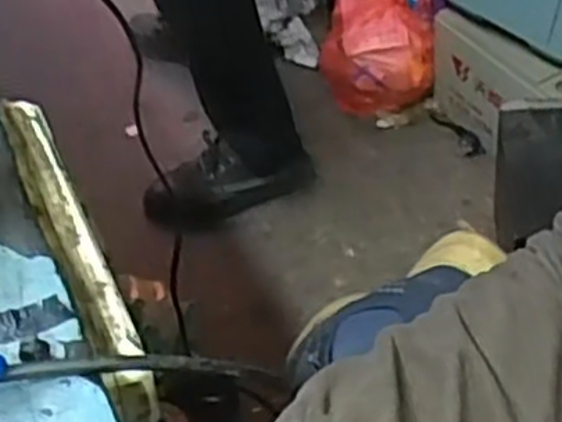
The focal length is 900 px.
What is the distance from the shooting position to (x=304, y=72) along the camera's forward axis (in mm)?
1947

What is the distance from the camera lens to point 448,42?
1.651 metres

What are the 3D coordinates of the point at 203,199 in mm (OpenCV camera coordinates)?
(-128, -18, 1601)

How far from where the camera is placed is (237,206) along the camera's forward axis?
1618 mm

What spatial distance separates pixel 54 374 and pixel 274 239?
1.198 m

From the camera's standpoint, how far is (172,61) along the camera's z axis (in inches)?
80.24

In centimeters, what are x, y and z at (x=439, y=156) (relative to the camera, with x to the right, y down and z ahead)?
(30.3, -10.5, 170.3)

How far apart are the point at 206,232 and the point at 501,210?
527 mm

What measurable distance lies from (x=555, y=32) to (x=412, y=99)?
0.404m

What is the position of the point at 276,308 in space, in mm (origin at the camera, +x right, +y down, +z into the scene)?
(-4, 161, 1482)

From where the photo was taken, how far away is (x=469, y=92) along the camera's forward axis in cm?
167.6

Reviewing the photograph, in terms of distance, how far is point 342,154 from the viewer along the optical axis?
66.62 inches

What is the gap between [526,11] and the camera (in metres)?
1.415

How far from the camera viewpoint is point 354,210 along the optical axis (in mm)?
1611

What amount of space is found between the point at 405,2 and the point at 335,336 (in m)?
1.168

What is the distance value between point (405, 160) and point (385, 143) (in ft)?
0.192

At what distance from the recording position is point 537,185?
138.3cm
